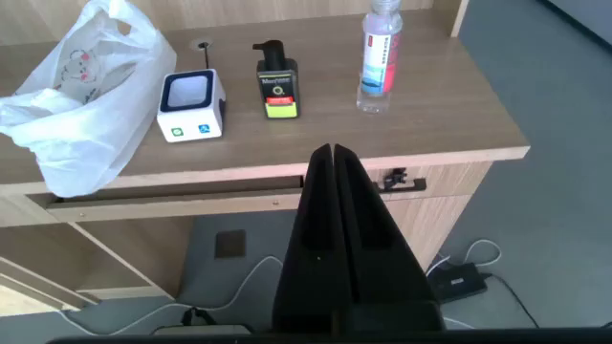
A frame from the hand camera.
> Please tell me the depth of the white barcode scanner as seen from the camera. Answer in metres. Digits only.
0.509
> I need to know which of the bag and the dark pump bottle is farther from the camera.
bag
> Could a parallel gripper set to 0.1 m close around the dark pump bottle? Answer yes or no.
Yes
